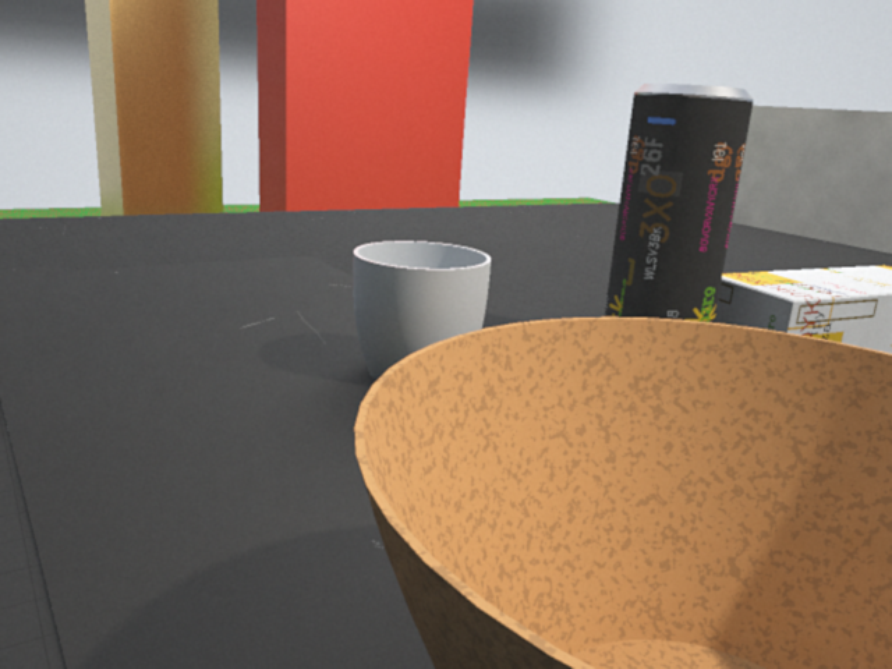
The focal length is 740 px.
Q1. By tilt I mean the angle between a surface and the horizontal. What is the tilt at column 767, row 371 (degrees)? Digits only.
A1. 73

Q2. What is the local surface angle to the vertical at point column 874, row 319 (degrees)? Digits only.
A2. 0

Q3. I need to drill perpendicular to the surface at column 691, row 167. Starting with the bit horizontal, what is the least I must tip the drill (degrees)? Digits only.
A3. 0

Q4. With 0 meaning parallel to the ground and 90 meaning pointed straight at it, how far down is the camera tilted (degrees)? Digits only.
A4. 17

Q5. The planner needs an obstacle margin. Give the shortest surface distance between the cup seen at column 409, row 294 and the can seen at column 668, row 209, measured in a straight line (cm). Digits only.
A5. 7

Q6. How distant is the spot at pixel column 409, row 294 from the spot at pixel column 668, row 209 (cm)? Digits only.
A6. 13

